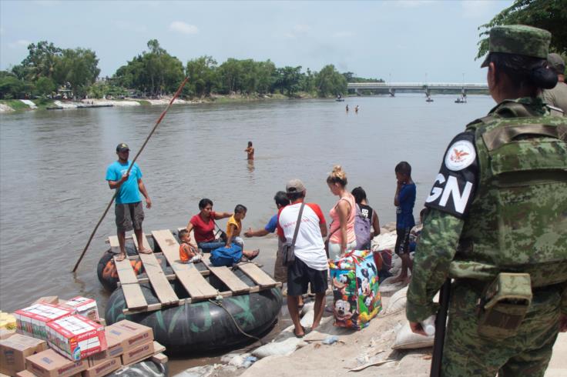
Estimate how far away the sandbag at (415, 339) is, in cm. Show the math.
Opposite edges: (394, 336), (434, 336)
Real span ≈ 34.1 cm
Span in the image = 434 - 394 = 40 px
Focal length ≈ 550 px
Distance from the camera = focal length · real span / span in the image = 550 · 34.1 / 40 = 468.9 cm
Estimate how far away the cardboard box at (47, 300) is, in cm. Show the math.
Opposite edges: (33, 302), (58, 302)
Real span ≈ 28.1 cm
Span in the image = 58 - 33 = 25 px
Distance from the camera = focal length · real span / span in the image = 550 · 28.1 / 25 = 618.2 cm
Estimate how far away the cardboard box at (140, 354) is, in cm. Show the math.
Opposite edges: (121, 361), (154, 347)
Real span ≈ 34.7 cm
Span in the image = √((154 - 121)² + (361 - 347)²) = 36 px
Distance from the camera = focal length · real span / span in the image = 550 · 34.7 / 36 = 530.1 cm
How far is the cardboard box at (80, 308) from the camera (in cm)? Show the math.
Opposite edges: (62, 301), (99, 318)
Real span ≈ 41.1 cm
Span in the image = √((99 - 62)² + (318 - 301)²) = 41 px
Distance from the camera = focal length · real span / span in the image = 550 · 41.1 / 41 = 551.3 cm
